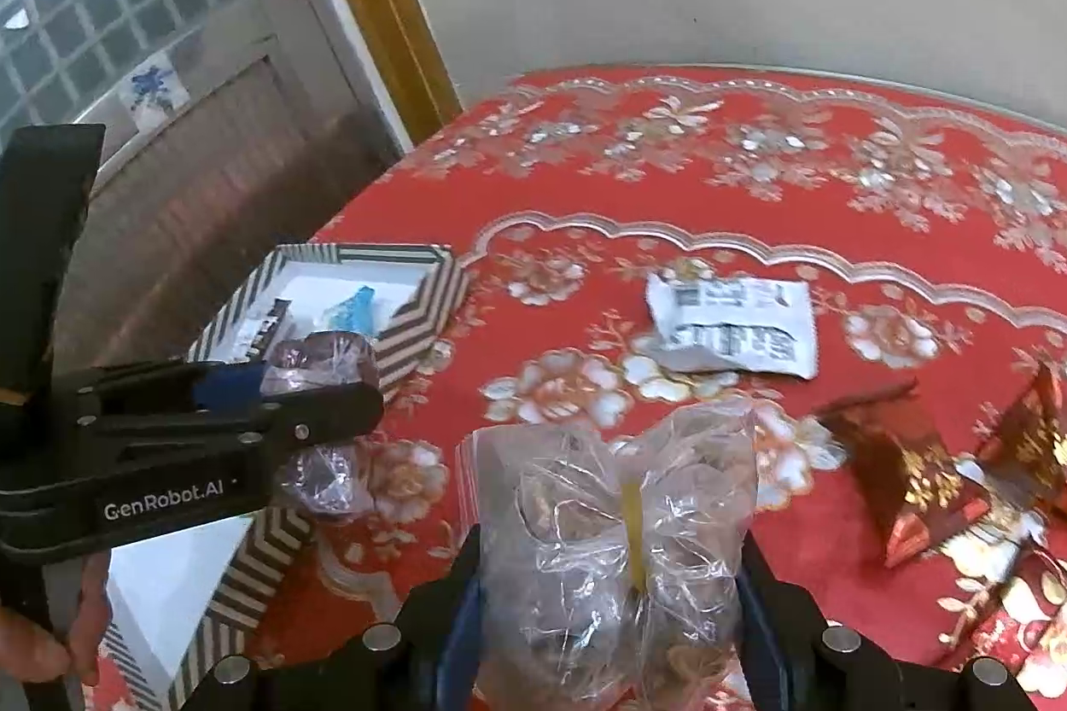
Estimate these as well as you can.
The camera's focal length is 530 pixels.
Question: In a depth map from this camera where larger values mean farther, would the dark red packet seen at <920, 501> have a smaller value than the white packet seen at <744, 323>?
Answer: yes

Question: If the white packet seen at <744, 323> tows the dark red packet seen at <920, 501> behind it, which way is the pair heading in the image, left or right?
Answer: left

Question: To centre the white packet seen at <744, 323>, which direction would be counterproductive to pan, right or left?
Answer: left

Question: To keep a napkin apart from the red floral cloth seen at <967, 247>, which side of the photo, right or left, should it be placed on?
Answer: left

